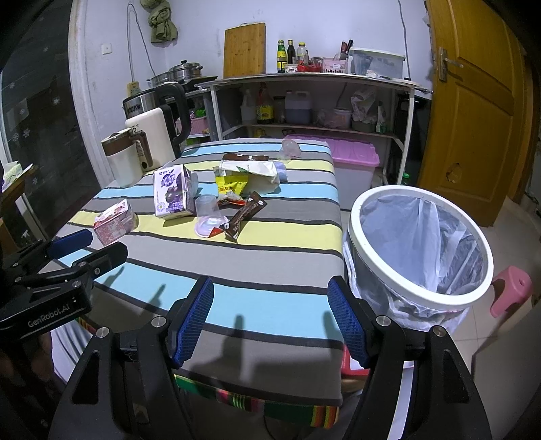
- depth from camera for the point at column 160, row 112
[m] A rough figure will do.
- It's roughly 0.44 meters from the lens.
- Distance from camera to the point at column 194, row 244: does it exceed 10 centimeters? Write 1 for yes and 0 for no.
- 1
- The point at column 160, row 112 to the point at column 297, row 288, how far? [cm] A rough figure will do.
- Around 54 centimeters, point to point.
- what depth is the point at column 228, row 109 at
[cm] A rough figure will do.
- I'd estimate 115 centimeters.
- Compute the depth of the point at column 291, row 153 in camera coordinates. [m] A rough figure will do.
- Its depth is about 0.43 meters.
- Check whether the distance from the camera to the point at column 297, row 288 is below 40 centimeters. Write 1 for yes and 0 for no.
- 1
